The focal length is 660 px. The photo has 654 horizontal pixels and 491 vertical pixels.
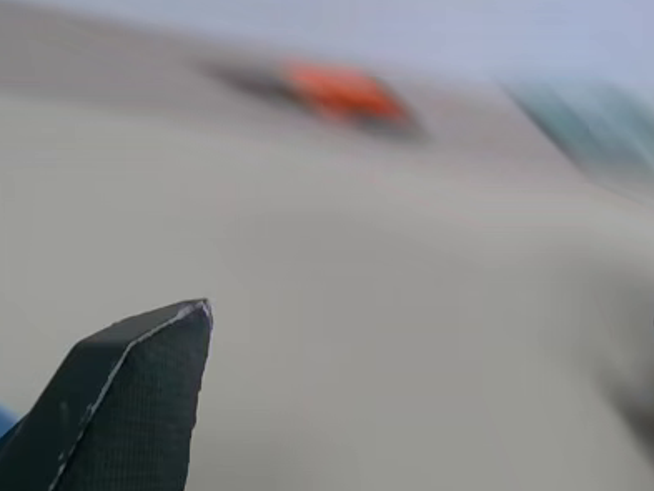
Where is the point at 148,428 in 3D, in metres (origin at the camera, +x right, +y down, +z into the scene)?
(-0.020, 0.021, 0.077)

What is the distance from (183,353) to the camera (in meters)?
0.09

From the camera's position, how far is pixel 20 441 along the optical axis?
64 millimetres

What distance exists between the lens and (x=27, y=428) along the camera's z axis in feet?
0.22

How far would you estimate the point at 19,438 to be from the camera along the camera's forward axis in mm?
65

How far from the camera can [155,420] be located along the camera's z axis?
0.08m

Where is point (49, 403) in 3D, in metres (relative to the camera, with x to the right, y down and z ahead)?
(-0.028, 0.016, 0.069)

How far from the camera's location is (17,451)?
0.207 feet

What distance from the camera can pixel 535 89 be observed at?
2.232 ft

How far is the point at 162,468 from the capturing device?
0.08 m

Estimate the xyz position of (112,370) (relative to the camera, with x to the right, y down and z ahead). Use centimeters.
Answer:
(-2.3, 1.3, 7.1)

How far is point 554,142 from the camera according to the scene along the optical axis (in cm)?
70.0
